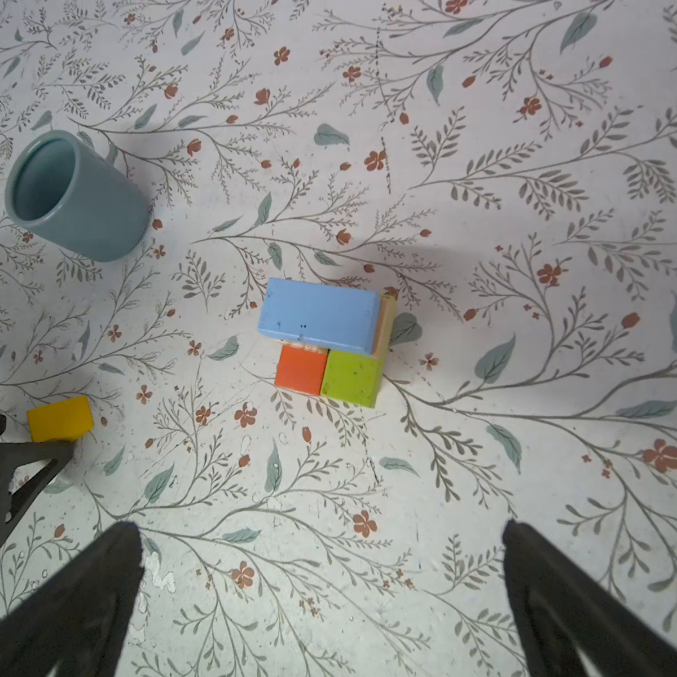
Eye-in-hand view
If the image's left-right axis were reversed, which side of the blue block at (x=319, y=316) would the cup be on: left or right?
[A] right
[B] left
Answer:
[A]
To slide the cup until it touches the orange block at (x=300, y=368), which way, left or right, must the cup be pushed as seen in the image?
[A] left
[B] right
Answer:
[B]
